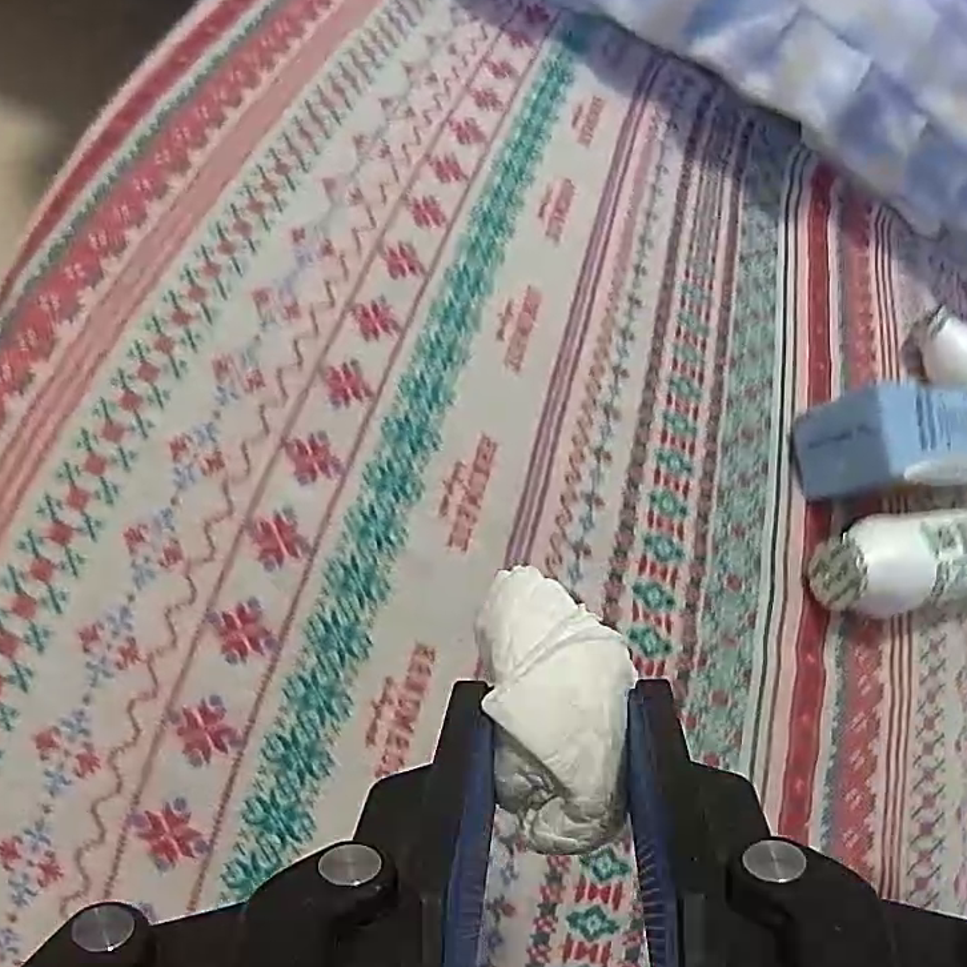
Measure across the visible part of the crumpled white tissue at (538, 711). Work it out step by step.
Physical span ≈ 2.1 cm
Endpoints: (487, 716), (629, 703)
Apparent span = sqrt((629 - 487)^2 + (716 - 703)^2) = 143 px
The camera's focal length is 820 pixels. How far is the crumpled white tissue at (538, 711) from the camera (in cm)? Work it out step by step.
Depth = focal length * physical span / apparent span = 820 * 2.1 / 143 = 12.0 cm
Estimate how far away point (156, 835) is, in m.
0.169
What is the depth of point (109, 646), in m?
0.182
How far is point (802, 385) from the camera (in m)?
0.347
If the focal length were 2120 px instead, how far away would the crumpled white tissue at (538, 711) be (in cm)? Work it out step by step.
Depth = focal length * physical span / apparent span = 2120 * 2.1 / 143 = 31.1 cm
